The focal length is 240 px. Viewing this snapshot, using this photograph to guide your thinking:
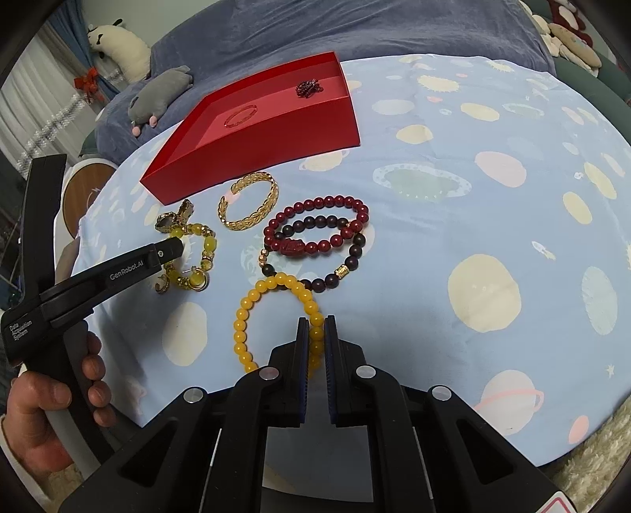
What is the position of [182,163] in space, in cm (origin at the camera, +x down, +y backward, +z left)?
(-10.2, -20.1, 13.4)

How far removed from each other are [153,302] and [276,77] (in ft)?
1.234

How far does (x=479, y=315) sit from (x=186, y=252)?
0.745 ft

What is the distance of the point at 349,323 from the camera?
0.421ft

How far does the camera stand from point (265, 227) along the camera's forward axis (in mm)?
182

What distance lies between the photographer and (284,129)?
18.1 cm

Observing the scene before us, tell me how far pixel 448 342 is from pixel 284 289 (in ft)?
0.327

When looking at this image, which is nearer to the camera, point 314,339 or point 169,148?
point 314,339

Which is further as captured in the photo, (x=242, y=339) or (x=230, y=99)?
(x=230, y=99)

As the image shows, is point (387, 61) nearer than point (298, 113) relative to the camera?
No

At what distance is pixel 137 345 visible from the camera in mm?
165

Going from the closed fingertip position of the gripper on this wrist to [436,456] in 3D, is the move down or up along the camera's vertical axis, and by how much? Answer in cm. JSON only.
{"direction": "down", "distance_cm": 1.8}

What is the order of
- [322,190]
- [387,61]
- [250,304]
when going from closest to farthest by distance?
[250,304] → [322,190] → [387,61]

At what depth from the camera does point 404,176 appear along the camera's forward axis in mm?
166

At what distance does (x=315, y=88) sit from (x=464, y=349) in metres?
0.363

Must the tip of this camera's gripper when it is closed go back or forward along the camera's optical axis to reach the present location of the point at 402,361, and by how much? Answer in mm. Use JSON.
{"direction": "back", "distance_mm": 19}

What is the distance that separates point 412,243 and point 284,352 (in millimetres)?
98

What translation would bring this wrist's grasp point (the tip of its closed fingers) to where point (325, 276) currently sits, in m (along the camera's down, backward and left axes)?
(-0.030, -0.017, -0.004)

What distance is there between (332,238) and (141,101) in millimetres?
1318

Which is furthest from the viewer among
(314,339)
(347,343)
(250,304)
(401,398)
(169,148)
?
(169,148)

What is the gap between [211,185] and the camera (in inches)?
9.18

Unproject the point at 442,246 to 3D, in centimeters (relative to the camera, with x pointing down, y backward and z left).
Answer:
(-1.1, -13.2, -7.5)

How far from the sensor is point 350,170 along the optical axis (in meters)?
0.185

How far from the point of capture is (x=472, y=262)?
0.399ft

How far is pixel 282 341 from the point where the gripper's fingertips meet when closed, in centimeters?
2.2

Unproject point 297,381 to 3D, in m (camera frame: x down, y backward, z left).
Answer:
(0.039, -0.076, 0.007)

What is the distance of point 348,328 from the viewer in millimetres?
127
